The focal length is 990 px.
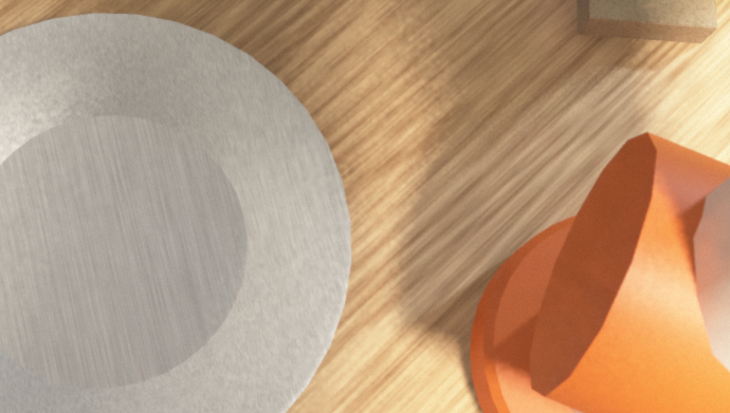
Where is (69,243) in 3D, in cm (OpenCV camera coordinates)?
(-14.4, 1.8, 47.6)

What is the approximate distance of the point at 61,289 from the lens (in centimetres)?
47.0

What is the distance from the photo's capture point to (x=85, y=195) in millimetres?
483

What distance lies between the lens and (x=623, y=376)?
32.9cm

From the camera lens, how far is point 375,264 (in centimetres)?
49.6

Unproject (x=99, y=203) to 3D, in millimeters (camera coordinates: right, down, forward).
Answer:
(-131, -2, 483)

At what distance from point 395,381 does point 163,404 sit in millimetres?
111

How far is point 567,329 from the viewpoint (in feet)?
1.183

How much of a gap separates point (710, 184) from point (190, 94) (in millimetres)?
265

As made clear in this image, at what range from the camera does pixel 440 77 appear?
1.728 ft

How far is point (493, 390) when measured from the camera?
45.5 centimetres

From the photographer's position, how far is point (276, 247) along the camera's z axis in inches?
19.02

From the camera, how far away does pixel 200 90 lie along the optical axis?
0.497 meters

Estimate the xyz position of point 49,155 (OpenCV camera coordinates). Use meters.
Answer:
(-0.157, -0.025, 0.486)

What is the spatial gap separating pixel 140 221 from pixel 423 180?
145 millimetres

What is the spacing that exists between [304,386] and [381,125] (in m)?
0.143
